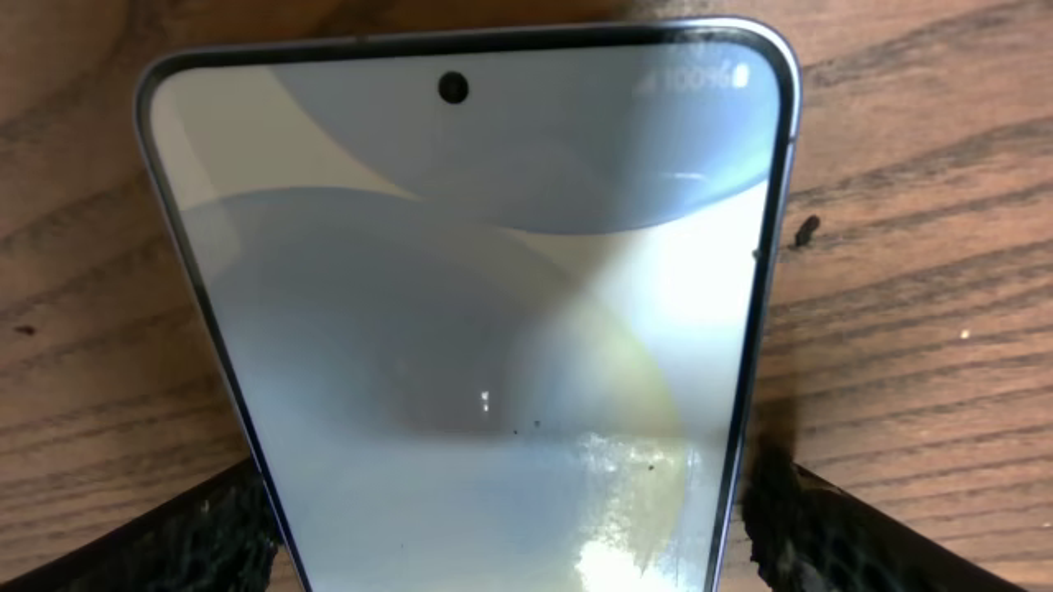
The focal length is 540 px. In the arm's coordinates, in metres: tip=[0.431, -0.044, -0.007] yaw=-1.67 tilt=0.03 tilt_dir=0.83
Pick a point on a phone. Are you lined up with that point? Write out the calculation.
Phone: at (473, 206)
Spot straight below the gripper: (522, 485)
Gap right in the picture ≈ -0.006 m
Gap up in the picture ≈ 0.053 m
Picture right, in the arm's axes = (cos(yaw), sin(yaw)) = (cos(-1.67), sin(-1.67)) = (-0.099, -0.995)
Picture up, in the arm's axes = (-sin(yaw), cos(yaw)) = (0.995, -0.099)
Move = gap right * picture right + gap up * picture up = -0.006 * (-0.099, -0.995) + 0.053 * (0.995, -0.099) = (0.053, 0.001) m
New position = tip + move = (0.431, -0.044) + (0.053, 0.001) = (0.484, -0.043) m
Length of the move = sqrt(0.053^2 + 0.001^2) = 0.053 m
Lined up (within 0.02 m)? 0.053 >= 0.02, so no
